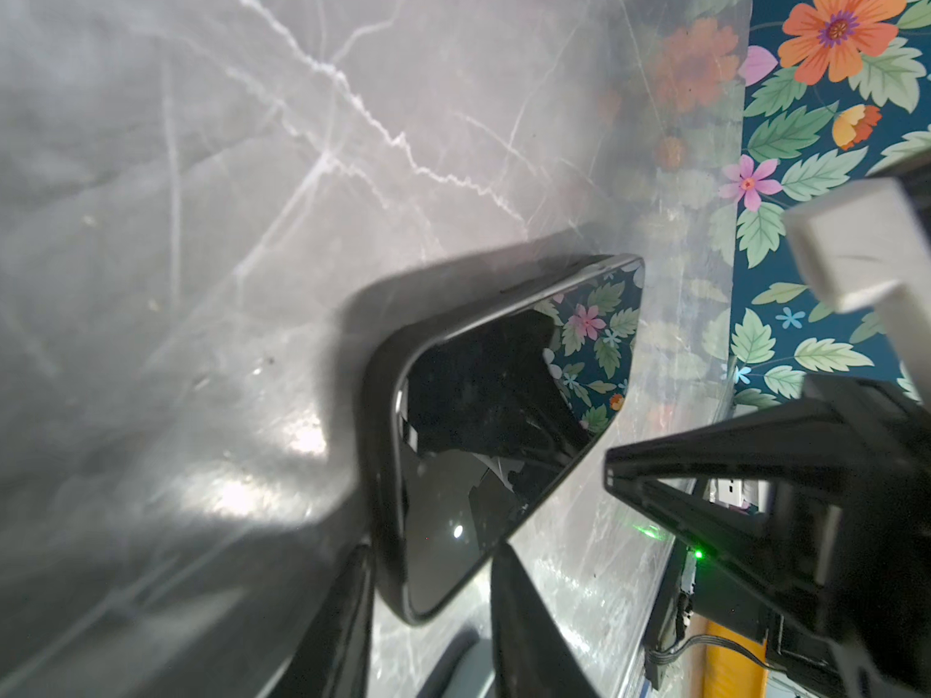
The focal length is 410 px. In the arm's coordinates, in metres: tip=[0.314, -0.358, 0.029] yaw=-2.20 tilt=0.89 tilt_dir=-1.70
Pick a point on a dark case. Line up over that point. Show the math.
Dark case: pixel (379, 457)
Where the gripper would land: (416, 561)
Offset right in the image: about -0.008 m
Offset up in the image: about 0.025 m
Image right, in the arm's axes = (cos(yaw), sin(yaw)) = (cos(-2.20), sin(-2.20)) = (-0.589, -0.808)
Image up, in the arm's axes = (-sin(yaw), cos(yaw)) = (0.808, -0.589)
Move = offset right * image right + offset up * image up = -0.008 * (-0.589, -0.808) + 0.025 * (0.808, -0.589) = (0.025, -0.008) m
Goal = tip + move = (0.314, -0.358) + (0.025, -0.008) = (0.339, -0.366) m
Length of the move = sqrt(0.025^2 + (-0.008)^2) = 0.026 m
Lined up already (within 0.02 m)? 0.026 >= 0.02, so no
